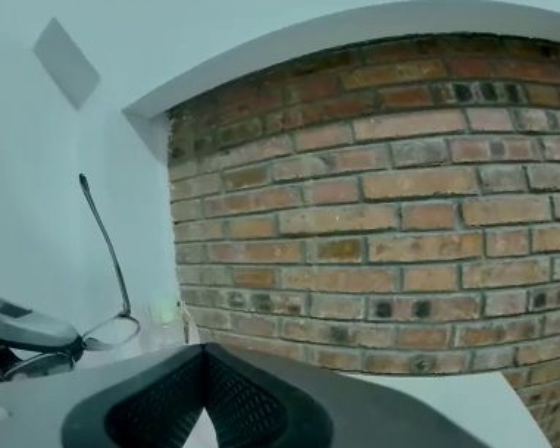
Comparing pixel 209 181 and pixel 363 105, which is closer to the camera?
pixel 363 105

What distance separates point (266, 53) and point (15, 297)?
78.9cm

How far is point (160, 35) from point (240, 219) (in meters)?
0.51

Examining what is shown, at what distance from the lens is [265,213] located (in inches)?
20.28

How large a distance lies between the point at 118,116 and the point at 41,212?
0.32 m

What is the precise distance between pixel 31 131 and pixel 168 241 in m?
0.49

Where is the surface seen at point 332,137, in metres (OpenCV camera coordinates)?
(0.118, -0.184, 0.478)

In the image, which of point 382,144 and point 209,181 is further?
point 209,181

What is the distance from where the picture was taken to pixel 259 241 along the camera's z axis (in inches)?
20.35

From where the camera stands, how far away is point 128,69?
42.5 centimetres

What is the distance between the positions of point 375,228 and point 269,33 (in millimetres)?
418

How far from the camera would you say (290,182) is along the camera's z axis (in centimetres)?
50.4

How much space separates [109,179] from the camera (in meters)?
0.42

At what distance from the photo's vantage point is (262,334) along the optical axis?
511 mm

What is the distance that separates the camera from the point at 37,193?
32.7 centimetres

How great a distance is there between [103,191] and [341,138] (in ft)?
1.81

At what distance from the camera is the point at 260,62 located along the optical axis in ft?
1.41

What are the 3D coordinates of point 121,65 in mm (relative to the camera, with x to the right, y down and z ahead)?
(-391, -447, 423)

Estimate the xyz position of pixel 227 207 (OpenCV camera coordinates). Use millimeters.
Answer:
(-129, -41, 540)

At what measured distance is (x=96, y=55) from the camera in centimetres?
36.8
